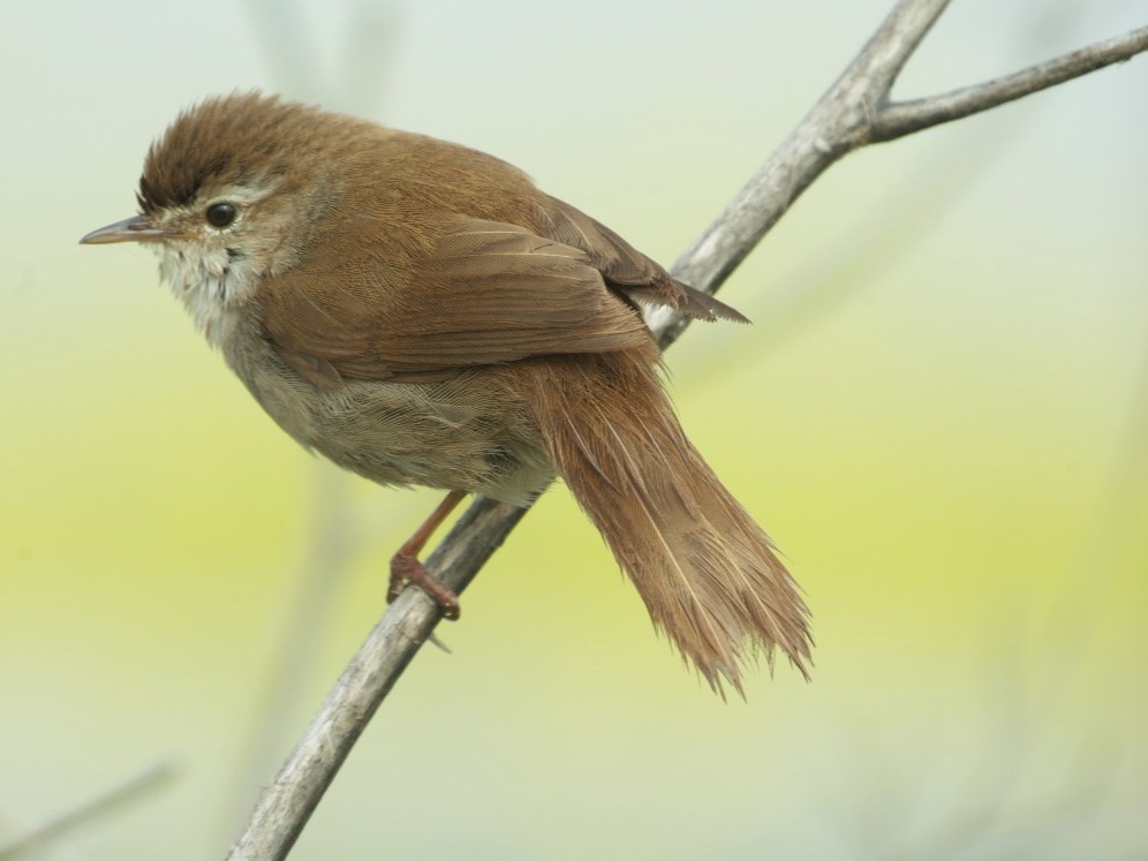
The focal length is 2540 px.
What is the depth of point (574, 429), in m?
0.35
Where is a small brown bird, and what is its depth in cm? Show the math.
Location: (455, 345)
Edges: (170, 130), (806, 616)
Apparent size = √((806 − 170)² + (616 − 130)²) = 800 px
Actual size ≈ 11.6 cm
Depth = focal length × actual size / apparent size = 2540 × 11.6 / 800 = 36.8 cm
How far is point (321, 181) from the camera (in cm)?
40.5
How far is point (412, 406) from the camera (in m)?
0.36
